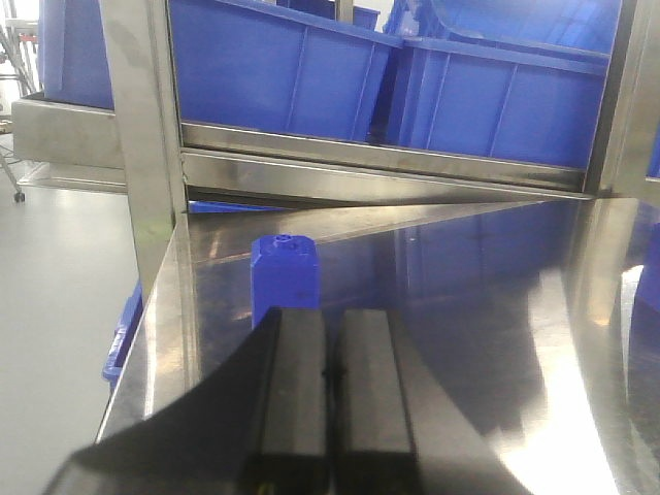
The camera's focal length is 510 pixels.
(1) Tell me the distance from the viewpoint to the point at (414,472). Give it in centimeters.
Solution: I'd say 6.4 cm.
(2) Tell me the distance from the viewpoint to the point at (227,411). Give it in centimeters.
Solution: I'd say 7.3 cm.
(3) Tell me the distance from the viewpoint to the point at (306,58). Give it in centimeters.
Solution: I'd say 69.9 cm.
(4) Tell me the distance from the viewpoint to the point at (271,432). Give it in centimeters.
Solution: I'd say 7.0 cm.
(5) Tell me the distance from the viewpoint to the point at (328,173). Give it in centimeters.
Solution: I'd say 64.9 cm.
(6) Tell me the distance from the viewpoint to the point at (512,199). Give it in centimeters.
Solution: I'd say 70.3 cm.
